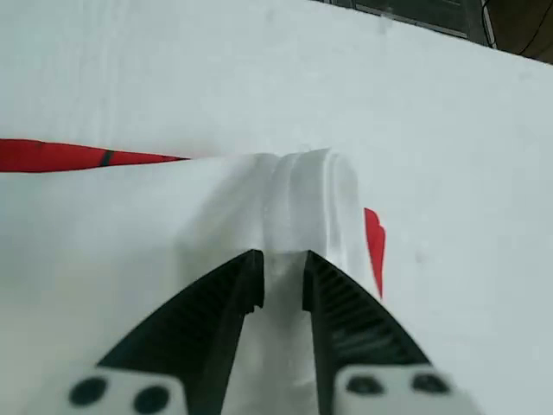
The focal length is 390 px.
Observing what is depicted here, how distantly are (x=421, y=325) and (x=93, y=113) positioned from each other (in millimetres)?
184

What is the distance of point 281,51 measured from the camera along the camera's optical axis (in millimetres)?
220

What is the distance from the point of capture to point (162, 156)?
16.6 centimetres

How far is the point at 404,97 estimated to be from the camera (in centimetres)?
24.0

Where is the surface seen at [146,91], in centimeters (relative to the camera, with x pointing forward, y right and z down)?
(18.7, -6.7, -5.6)

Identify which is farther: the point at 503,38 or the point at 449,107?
the point at 503,38

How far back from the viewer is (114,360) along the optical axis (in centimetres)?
8.1

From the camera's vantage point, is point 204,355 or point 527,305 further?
point 527,305

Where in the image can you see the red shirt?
(60,156)

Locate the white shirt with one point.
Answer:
(298, 186)

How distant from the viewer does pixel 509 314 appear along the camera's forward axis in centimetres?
21.3

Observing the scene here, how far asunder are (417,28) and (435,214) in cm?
13.1

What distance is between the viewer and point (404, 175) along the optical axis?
0.22 meters

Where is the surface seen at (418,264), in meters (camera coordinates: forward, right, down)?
(0.205, 0.070, 0.030)

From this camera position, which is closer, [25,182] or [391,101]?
[25,182]

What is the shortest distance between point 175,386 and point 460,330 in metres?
0.17

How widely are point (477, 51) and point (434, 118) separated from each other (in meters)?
0.08

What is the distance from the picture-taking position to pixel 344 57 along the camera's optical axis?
235mm

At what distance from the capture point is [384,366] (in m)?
0.08
